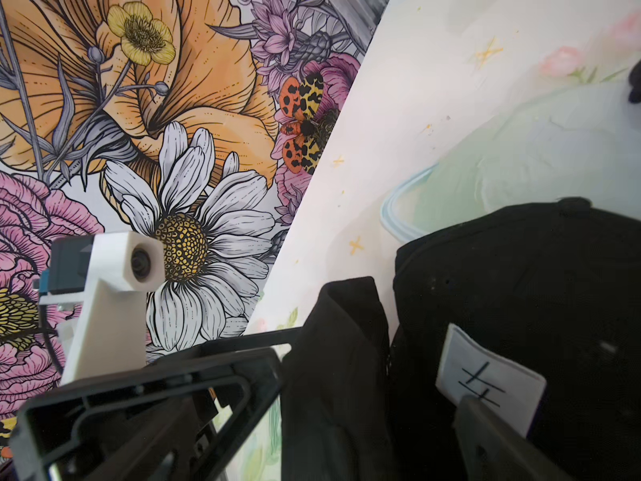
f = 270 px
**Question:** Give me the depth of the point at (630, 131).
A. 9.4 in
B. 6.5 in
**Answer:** B. 6.5 in

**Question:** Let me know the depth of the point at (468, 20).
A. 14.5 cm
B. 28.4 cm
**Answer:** B. 28.4 cm

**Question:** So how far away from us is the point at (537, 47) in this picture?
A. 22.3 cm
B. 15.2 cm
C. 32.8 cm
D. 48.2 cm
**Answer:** A. 22.3 cm

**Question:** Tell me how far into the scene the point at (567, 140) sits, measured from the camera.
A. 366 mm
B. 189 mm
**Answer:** B. 189 mm

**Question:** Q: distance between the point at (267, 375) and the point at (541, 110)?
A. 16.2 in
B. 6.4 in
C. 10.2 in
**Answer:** C. 10.2 in

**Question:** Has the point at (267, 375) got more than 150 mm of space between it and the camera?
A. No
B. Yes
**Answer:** A. No

